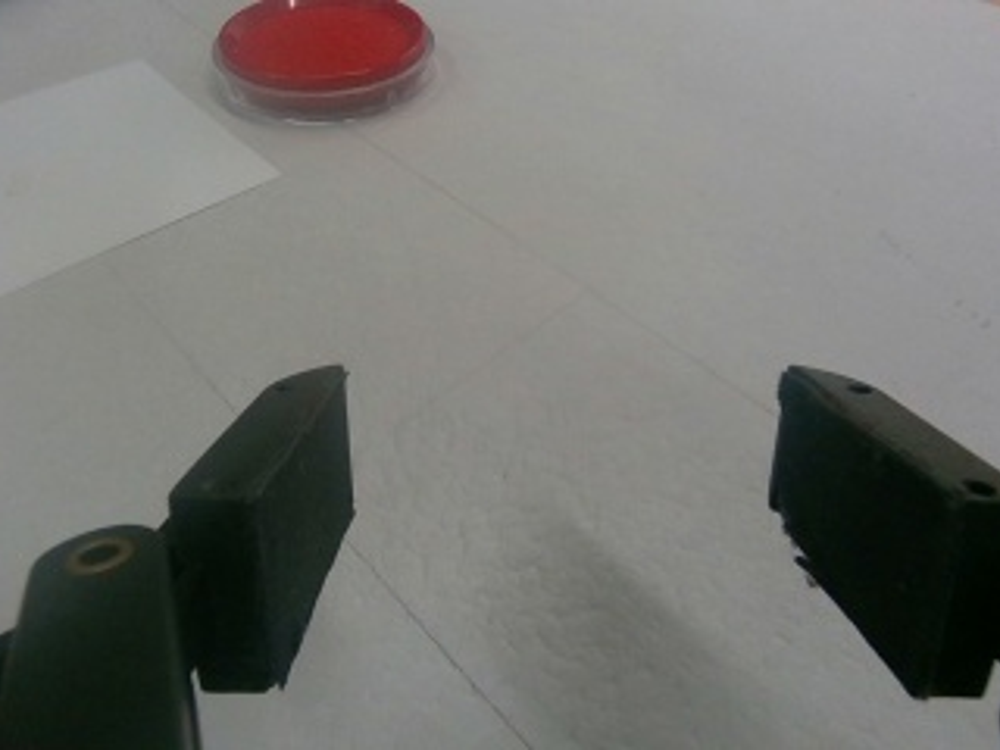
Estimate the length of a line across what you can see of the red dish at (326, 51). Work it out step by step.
True span: about 7.3 cm
Opposite edges: (217, 60), (429, 60)
Span in pixels = 429 - 217 = 212 px
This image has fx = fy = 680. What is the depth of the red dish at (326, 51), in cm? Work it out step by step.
Distance from the camera = focal length * true span / span in pixels = 680 * 7.3 / 212 = 23.4 cm
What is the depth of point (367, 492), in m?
0.14
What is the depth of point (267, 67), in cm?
23.2
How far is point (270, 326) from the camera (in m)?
0.17
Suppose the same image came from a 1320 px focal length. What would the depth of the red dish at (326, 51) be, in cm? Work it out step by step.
Distance from the camera = focal length * true span / span in pixels = 1320 * 7.3 / 212 = 45.5 cm
